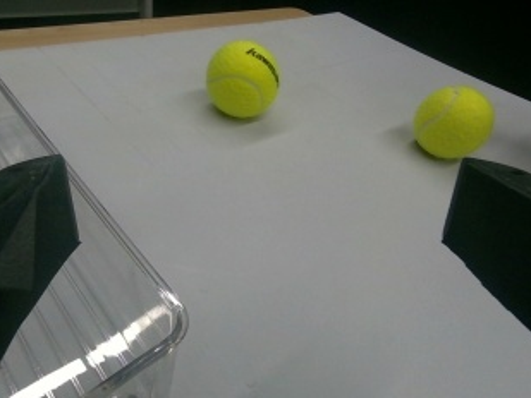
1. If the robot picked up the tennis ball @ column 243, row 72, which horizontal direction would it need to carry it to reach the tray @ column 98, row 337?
Left
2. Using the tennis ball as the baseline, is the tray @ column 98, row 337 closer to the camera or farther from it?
Closer
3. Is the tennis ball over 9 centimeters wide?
Nope
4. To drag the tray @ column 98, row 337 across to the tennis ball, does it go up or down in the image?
Up
